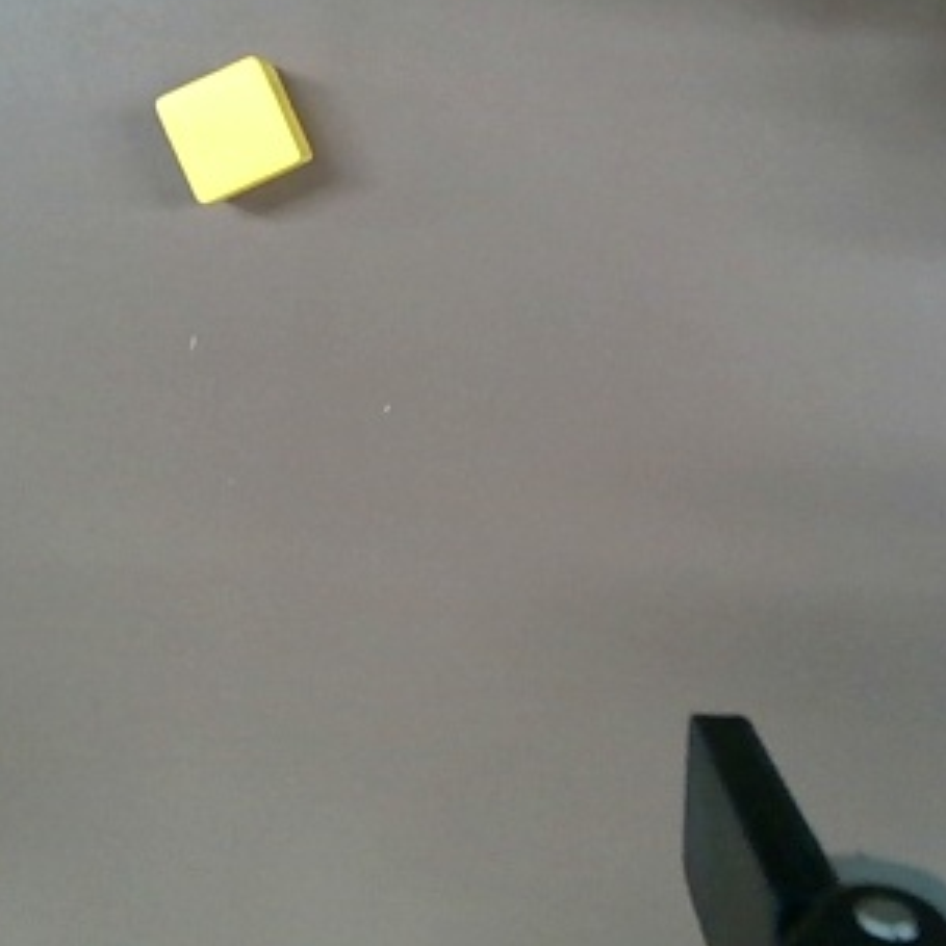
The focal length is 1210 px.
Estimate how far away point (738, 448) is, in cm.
57.8
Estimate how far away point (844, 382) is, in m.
0.573
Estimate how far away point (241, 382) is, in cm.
58.1
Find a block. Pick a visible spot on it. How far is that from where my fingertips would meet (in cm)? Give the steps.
Where the fingertips would meet: at (343, 744), depth ~ 16.4 cm
Block: at (232, 120), depth ~ 51.5 cm
Forward = object depth - fingertip depth = 51.5 - 16.4 = 35.1 cm
Right of the fingertips ~ -7.0 cm
Down from the fingertips ~ -13.8 cm
Straight-line distance = sqrt(forward**2 + right**2 + down**2) = sqrt(35.1**2 + (-7.0)**2 + (-13.8)**2) = 38.4 cm
